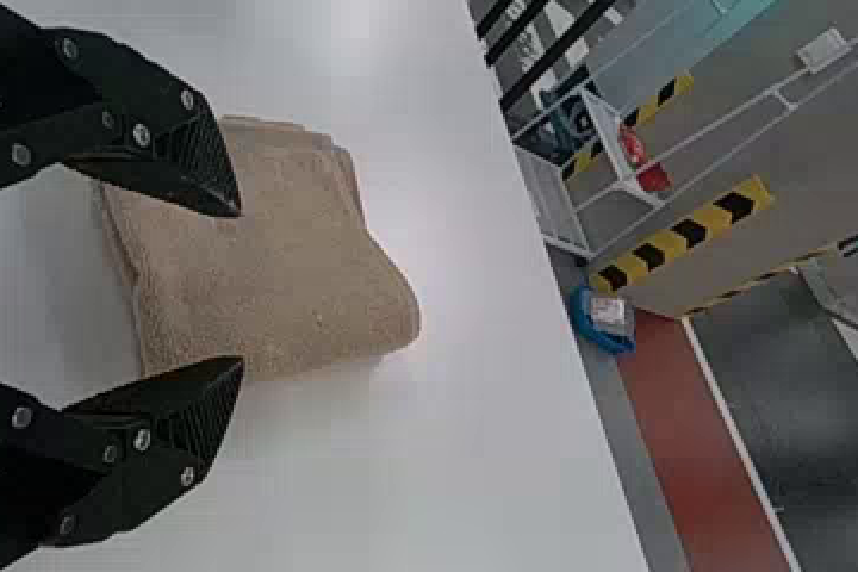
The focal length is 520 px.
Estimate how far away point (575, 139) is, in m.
2.715
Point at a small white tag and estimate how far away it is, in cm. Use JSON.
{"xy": [823, 53], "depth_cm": 179.7}
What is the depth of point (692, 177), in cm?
214.2
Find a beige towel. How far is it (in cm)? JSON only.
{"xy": [275, 287], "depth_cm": 32.6}
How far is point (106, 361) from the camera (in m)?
0.276
